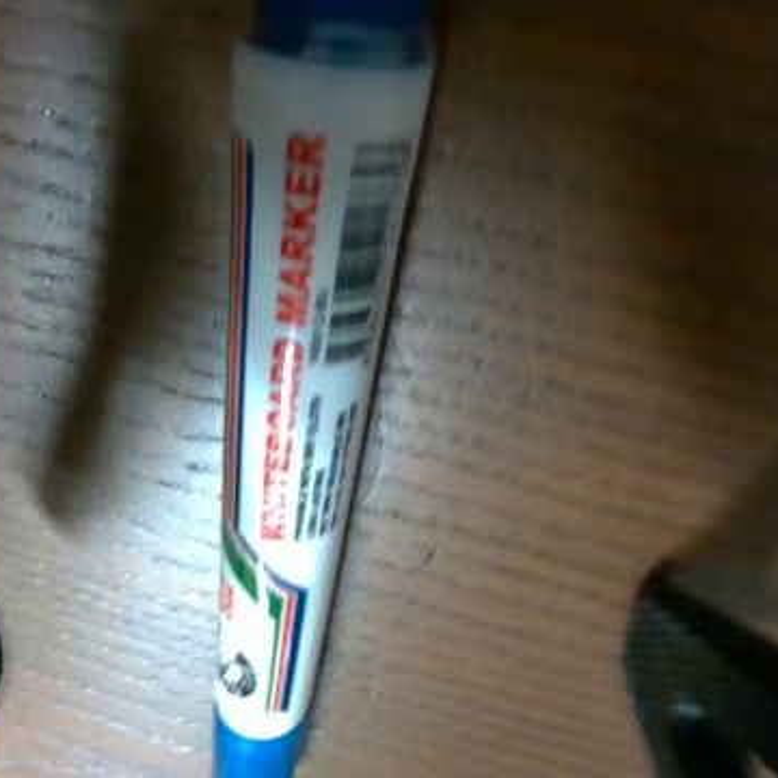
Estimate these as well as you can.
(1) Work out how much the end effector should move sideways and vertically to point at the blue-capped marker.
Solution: 0.2 cm to the right; 7.1 cm up.
